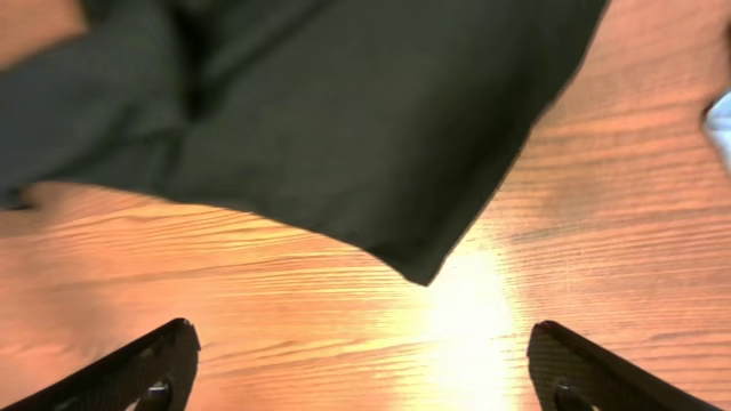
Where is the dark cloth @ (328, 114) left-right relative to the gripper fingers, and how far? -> Just about 1.0 inches to the left.
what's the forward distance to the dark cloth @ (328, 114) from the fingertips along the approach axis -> Estimated 8.0 inches.
